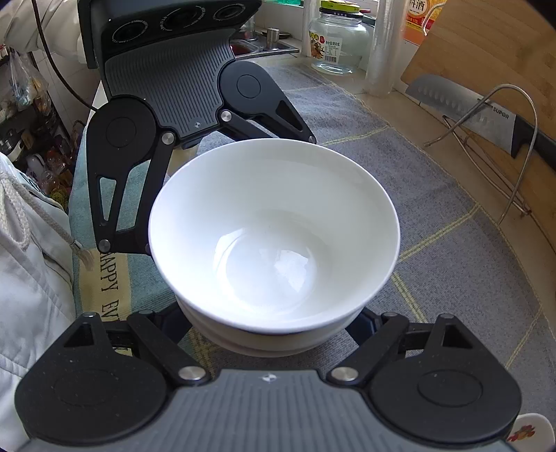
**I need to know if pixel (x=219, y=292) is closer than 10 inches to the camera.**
yes

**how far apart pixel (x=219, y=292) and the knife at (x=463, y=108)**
13.2 inches

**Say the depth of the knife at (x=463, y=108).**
8.6 inches

